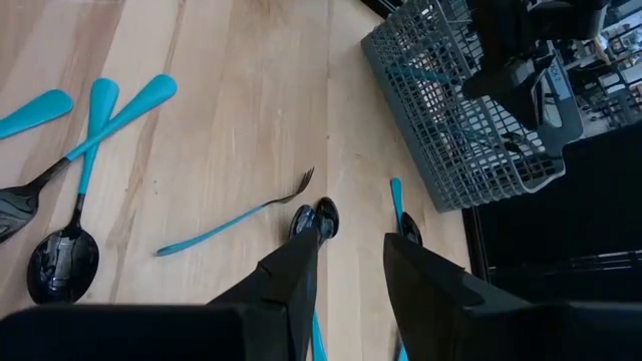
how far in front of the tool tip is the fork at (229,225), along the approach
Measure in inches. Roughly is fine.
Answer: ~6 in
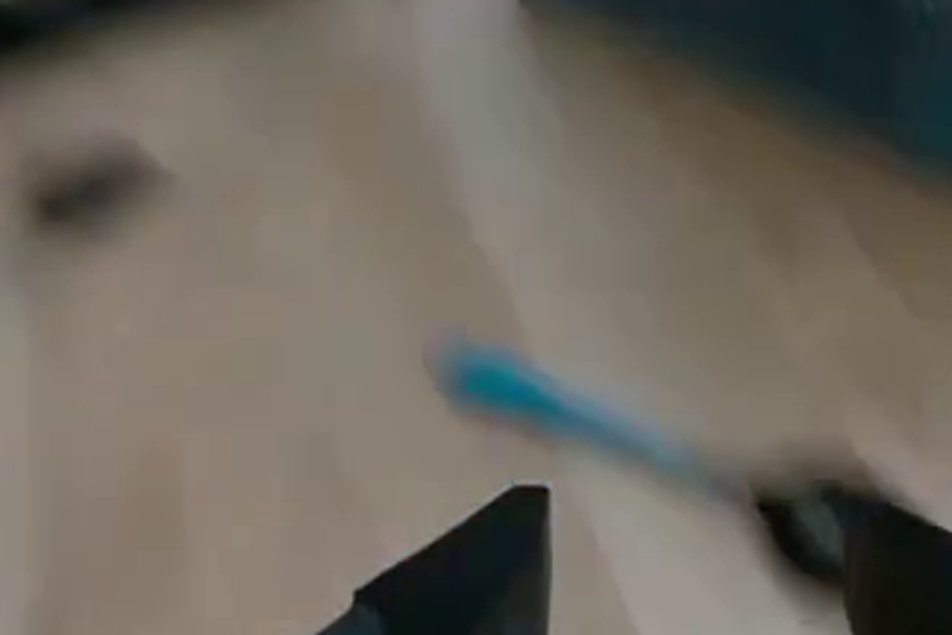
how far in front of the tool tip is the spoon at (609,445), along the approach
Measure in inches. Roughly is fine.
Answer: ~8 in
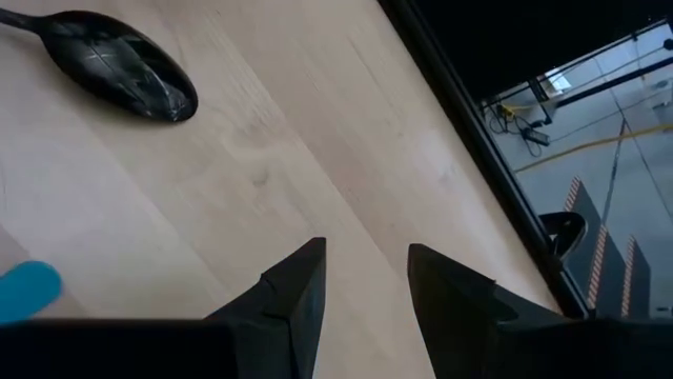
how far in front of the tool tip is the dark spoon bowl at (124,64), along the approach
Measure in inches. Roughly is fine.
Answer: ~3 in
